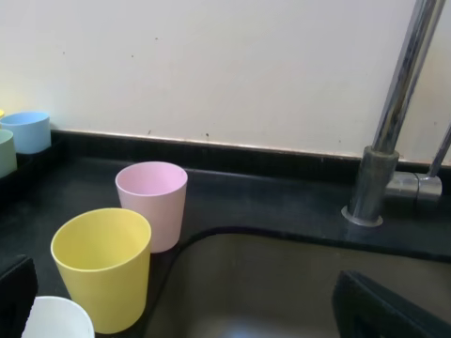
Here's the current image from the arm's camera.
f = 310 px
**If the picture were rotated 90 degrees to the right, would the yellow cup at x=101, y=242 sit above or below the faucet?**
above

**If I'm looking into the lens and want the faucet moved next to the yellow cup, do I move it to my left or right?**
right

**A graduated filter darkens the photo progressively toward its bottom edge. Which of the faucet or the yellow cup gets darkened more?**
the yellow cup

